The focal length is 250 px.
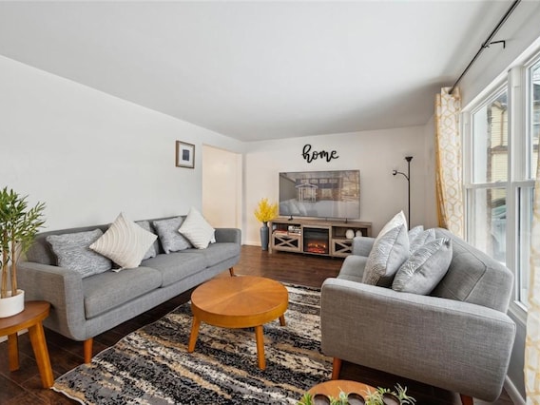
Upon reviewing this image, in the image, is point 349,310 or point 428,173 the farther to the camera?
point 428,173

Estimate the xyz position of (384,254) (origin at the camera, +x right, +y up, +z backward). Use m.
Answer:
(0.73, -0.33, -1.67)

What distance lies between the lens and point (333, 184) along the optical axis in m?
4.61

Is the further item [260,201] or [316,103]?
[260,201]

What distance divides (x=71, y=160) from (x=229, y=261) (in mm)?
2035

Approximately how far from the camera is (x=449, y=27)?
169 cm

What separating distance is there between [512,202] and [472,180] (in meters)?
0.91

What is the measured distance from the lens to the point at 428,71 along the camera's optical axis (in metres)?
2.33

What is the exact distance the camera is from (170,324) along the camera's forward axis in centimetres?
214

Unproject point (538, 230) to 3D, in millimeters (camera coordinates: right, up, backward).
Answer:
(982, -103, -981)

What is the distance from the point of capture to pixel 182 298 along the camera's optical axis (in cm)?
271

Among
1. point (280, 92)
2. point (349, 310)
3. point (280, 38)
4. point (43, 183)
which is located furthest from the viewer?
point (280, 92)

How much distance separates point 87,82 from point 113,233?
1.51 meters

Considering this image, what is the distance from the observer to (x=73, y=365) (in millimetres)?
1612

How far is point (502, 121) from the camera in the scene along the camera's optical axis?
6.30ft

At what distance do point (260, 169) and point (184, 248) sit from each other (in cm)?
273

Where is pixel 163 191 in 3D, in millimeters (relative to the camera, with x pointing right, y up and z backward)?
(-1487, 153, -3430)

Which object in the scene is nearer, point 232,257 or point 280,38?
point 280,38

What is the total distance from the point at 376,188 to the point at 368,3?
3.40 m

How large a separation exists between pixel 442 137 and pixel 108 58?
309 centimetres

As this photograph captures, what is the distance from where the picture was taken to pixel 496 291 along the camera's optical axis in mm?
1285

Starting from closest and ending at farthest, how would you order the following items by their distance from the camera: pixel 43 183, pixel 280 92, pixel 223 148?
pixel 43 183
pixel 280 92
pixel 223 148

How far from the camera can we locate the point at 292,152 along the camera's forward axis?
5047mm
